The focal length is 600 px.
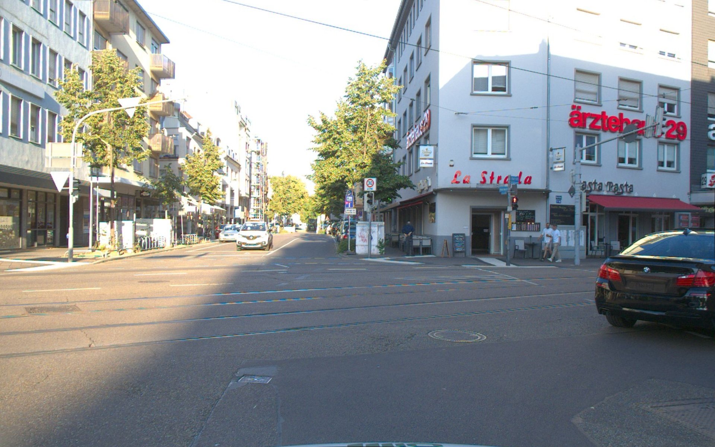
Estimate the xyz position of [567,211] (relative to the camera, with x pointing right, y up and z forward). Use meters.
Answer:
(10.61, 0.42, 31.20)

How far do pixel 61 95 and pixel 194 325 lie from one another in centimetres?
2291

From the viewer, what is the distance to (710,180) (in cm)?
3514

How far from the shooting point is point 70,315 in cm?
956

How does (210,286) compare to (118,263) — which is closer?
(210,286)

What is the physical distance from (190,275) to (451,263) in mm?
12524

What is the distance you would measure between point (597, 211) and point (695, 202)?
779cm

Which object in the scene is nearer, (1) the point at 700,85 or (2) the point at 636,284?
(2) the point at 636,284

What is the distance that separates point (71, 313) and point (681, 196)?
34.9m

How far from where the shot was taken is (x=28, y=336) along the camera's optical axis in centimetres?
783

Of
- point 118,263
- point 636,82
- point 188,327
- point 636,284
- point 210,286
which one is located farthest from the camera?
point 636,82

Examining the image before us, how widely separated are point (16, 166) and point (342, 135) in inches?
626

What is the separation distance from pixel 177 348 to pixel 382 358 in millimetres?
2455

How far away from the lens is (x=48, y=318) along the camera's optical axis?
915 centimetres

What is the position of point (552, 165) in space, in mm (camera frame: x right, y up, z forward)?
(9640, 2648, 30727)

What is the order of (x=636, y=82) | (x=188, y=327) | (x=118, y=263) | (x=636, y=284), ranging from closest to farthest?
(x=636, y=284), (x=188, y=327), (x=118, y=263), (x=636, y=82)

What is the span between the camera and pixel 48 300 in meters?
11.3

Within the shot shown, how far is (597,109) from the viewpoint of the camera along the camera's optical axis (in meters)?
32.2

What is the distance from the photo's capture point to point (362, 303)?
1129cm

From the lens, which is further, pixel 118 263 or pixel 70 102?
pixel 70 102

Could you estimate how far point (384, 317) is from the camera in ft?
32.0

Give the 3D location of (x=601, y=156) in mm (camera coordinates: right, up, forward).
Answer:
(12834, 3259, 32368)

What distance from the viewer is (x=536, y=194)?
99.8 ft
